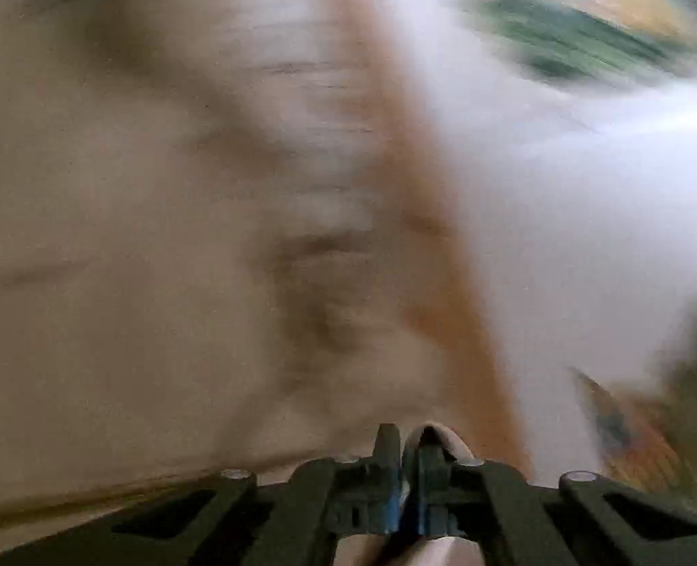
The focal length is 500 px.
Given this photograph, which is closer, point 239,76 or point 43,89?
point 43,89

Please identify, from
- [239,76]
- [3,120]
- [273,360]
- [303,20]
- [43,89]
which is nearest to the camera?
[3,120]

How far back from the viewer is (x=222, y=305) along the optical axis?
33.0cm

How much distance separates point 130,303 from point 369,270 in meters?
0.325

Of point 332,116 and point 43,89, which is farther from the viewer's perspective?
point 332,116

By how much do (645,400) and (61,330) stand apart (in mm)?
607

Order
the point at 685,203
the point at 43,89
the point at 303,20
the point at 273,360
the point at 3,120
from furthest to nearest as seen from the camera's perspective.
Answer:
the point at 685,203
the point at 303,20
the point at 273,360
the point at 43,89
the point at 3,120

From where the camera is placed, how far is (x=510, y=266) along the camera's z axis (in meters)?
0.605

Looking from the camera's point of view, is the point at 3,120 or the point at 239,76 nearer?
the point at 3,120

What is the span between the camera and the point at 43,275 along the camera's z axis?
0.667ft

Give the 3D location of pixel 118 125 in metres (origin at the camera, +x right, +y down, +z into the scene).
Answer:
(-0.143, -0.097, 0.278)

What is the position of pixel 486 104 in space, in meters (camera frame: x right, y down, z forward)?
(0.183, -0.247, 0.646)

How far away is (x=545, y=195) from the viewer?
0.607 metres

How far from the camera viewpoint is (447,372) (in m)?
0.540

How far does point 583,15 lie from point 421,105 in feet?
1.031

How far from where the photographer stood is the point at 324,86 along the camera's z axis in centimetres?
49.5

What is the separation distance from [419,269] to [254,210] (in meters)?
0.233

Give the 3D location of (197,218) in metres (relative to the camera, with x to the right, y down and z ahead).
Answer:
(-0.104, -0.044, 0.335)

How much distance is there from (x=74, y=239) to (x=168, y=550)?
0.689 ft

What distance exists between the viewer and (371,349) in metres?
0.432

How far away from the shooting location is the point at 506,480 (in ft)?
0.279

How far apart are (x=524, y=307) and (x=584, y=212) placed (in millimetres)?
148

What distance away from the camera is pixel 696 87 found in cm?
56.7
